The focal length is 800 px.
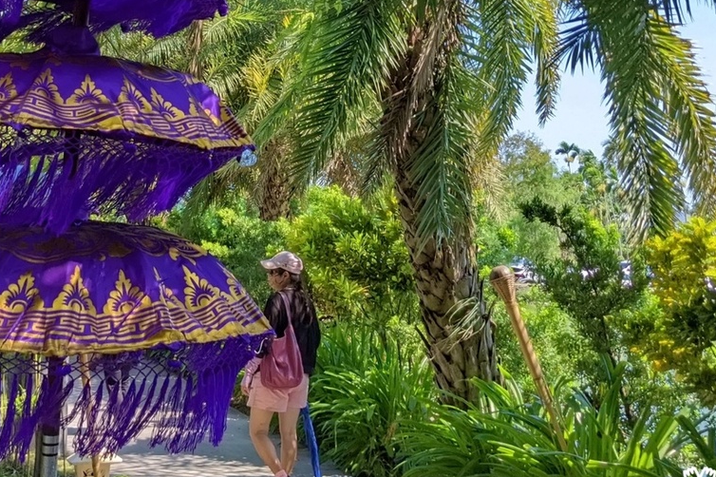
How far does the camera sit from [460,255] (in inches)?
253

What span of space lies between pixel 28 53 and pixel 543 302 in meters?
8.76

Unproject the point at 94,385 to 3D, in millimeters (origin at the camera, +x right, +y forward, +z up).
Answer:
(-712, 2128, -397)

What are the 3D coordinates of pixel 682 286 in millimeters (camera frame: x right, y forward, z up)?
(1812, 4794, -261)

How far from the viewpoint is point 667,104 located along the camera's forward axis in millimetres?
6099

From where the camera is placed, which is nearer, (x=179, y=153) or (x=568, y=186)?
(x=179, y=153)

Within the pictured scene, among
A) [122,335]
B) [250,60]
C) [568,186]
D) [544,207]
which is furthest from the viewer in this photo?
[568,186]

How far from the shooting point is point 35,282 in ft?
6.19

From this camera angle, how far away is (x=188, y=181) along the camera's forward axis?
2418 millimetres

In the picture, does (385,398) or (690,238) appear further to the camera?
(385,398)

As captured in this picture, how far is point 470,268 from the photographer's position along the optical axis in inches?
255

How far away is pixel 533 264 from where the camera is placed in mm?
7101

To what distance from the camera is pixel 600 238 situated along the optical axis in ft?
21.0

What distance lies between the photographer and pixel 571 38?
4.59 metres

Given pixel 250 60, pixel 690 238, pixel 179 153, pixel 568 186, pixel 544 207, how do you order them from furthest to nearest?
1. pixel 568 186
2. pixel 250 60
3. pixel 544 207
4. pixel 690 238
5. pixel 179 153

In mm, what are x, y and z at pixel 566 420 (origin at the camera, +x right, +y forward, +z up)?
(1338, 5499, -1174)

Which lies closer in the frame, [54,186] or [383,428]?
[54,186]

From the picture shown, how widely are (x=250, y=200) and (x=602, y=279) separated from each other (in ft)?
38.6

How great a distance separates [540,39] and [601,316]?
2.51 m

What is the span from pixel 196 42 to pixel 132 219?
346cm

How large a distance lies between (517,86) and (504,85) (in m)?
0.47

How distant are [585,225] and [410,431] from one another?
2.07 meters

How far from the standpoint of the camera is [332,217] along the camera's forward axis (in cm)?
866
